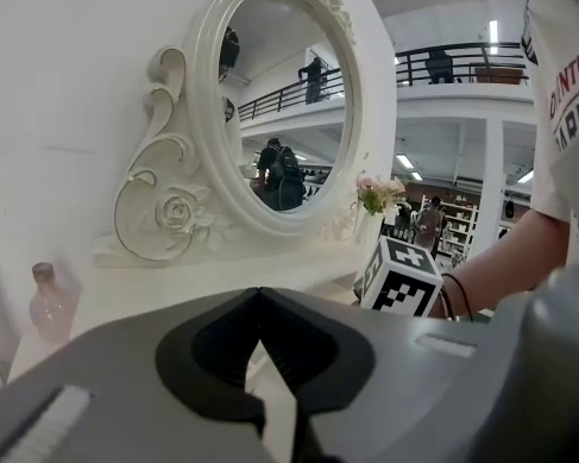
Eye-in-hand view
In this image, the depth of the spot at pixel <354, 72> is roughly 427 mm.
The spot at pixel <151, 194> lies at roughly 194 mm from the camera.
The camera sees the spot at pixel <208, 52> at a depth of 160 mm.
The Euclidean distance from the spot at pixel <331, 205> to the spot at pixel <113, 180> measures 486 mm.
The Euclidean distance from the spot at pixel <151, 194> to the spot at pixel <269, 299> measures 214 mm.
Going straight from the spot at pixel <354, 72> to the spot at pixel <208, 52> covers 491 mm.
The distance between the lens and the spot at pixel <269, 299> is 99 mm.
